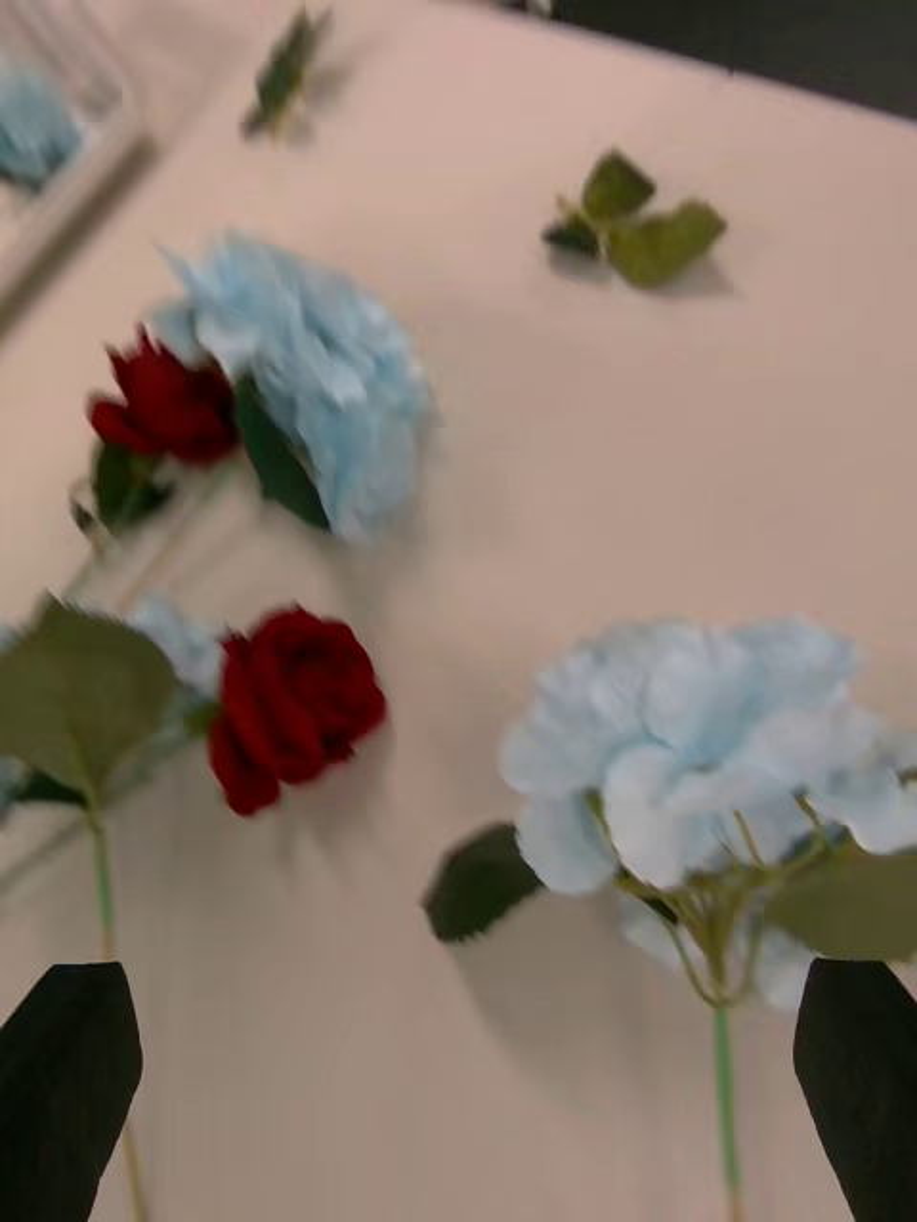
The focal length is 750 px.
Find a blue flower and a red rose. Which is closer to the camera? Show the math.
Blue flower: pixel (335, 371), depth ≈ 33.8 cm
Red rose: pixel (295, 697), depth ≈ 30.6 cm
Depths: 30.6 < 33.8
Closer: red rose
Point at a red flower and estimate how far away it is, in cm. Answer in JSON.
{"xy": [161, 405], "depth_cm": 43.9}
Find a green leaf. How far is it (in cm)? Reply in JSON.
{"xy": [71, 697], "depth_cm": 30.8}
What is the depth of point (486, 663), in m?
0.344
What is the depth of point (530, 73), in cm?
46.5
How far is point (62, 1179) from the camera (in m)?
0.079
